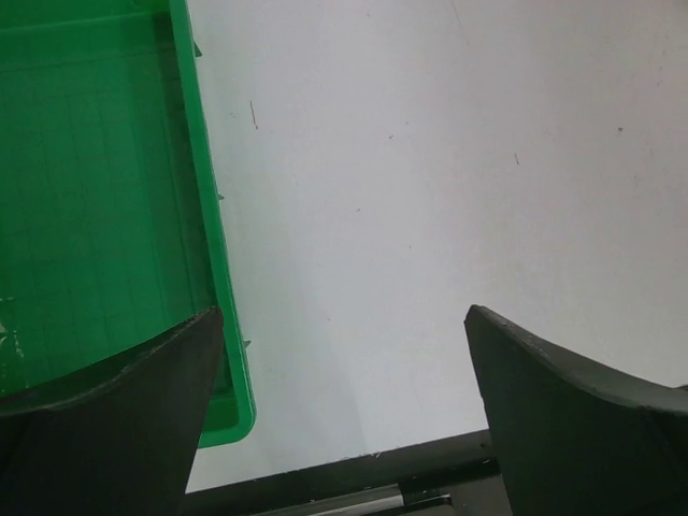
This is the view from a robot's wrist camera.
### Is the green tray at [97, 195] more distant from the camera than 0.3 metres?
yes

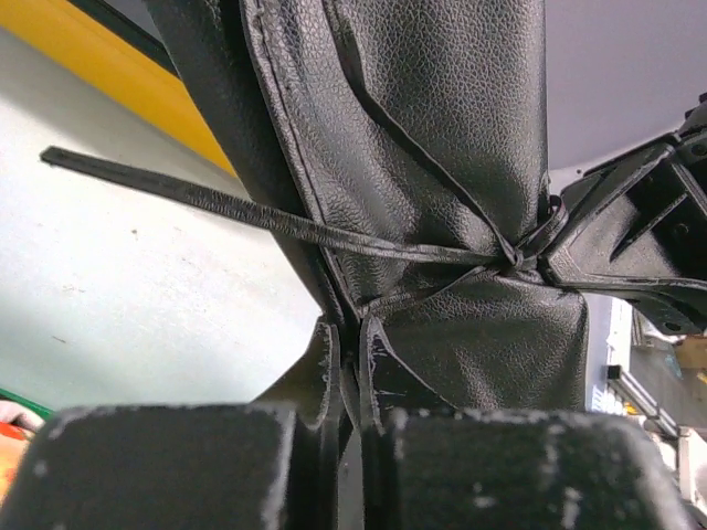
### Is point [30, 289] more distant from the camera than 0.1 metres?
yes

